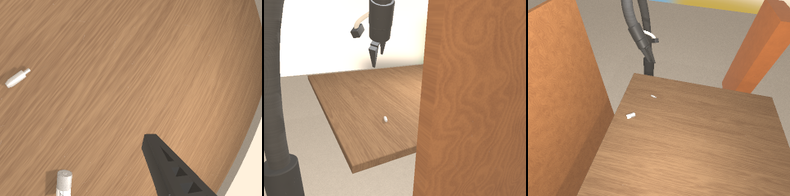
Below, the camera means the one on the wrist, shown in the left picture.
> I'd like the distance from the camera to pixel <6, 47>. Tell me briefly.
Pixel <6, 47> is at a depth of 29.3 cm.
> Now determine: the plug at pixel <17, 78> or pixel <30, 172>, which is farther from the camera? Tell me briefly.
For the plug at pixel <17, 78> versus pixel <30, 172>, the deeper object is pixel <30, 172>.
> How much distance lies between pixel <250, 16> and the battery at pixel <63, 184>, point to point? Tell me briefly.
The segment joining pixel <250, 16> and the battery at pixel <63, 184> has a length of 88.7 cm.
